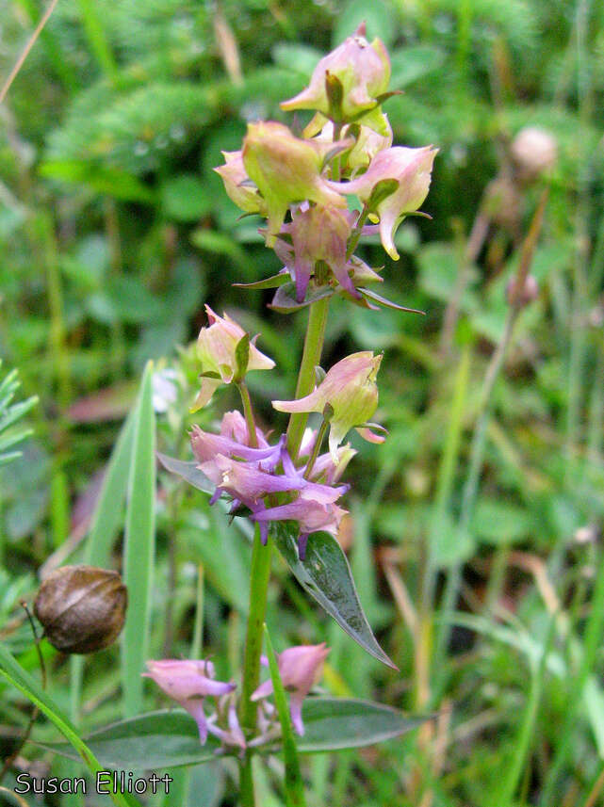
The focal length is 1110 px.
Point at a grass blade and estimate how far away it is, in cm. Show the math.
Pixel: (138, 549)
Endpoints: (130, 716), (150, 363)
Apparent size = √((150 - 130)² + (716 - 363)²) = 354 px
Real size ≈ 4.5 cm
Depth = focal length × real size / apparent size = 1110 × 4.5 / 354 = 14.1 cm
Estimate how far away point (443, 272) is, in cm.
23.4
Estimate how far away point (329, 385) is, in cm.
11.0
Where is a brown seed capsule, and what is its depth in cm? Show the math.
Pixel: (81, 607)
Endpoints: (40, 620), (127, 595)
Apparent size = √((127 - 40)² + (620 - 595)²) = 91 px
Real size ≈ 1.0 cm
Depth = focal length × real size / apparent size = 1110 × 1.0 / 91 = 12.2 cm
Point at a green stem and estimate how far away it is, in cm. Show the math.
Pixel: (253, 657)
Endpoints: (243, 806), (258, 527)
Apparent size = √((258 - 243)² + (806 - 527)²) = 279 px
Real size ≈ 3.1 cm
Depth = focal length × real size / apparent size = 1110 × 3.1 / 279 = 12.3 cm
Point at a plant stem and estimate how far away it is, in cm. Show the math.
Pixel: (482, 438)
Endpoints: (437, 690), (543, 193)
Apparent size = √((543 - 437)² + (690 - 193)²) = 508 px
Real size ≈ 8.0 cm
Depth = focal length × real size / apparent size = 1110 × 8.0 / 508 = 17.5 cm
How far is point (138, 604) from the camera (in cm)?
14.0
